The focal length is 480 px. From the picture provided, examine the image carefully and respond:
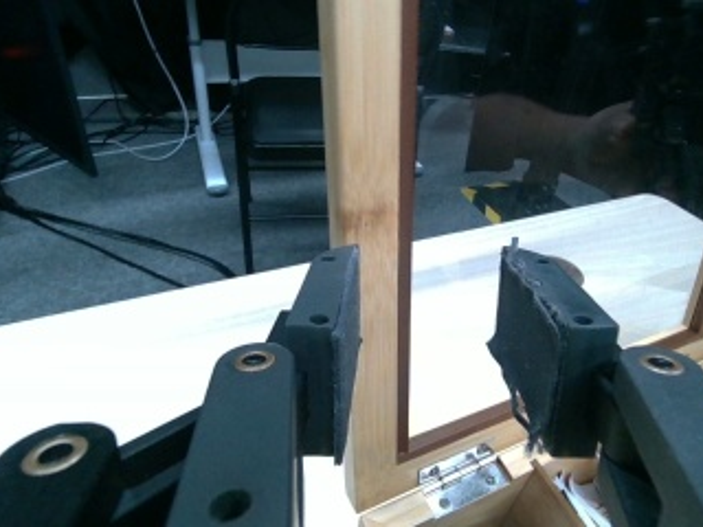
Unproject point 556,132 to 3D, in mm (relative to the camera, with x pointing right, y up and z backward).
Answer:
(77, 49, -172)

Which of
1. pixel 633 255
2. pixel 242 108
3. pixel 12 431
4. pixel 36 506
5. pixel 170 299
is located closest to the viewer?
pixel 36 506

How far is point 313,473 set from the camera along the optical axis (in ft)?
0.898

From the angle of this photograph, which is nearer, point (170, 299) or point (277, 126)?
point (170, 299)

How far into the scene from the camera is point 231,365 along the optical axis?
0.232ft

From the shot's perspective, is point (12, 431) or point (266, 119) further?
point (266, 119)

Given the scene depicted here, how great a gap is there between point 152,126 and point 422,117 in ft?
7.000

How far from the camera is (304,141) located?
1122mm

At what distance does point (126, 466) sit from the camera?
0.210 ft

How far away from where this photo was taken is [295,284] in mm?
398

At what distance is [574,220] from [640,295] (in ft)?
0.241

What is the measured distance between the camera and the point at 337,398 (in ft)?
0.260

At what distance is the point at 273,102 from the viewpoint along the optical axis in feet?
4.073

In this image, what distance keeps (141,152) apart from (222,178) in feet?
1.349

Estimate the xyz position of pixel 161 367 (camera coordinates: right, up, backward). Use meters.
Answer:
(-0.124, -0.069, -0.325)

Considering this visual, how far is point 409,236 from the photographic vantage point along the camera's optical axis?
0.149 metres

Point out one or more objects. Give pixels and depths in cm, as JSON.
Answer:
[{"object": "brass hinge", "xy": [464, 481], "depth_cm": 19.6}]

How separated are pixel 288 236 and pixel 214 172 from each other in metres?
0.407
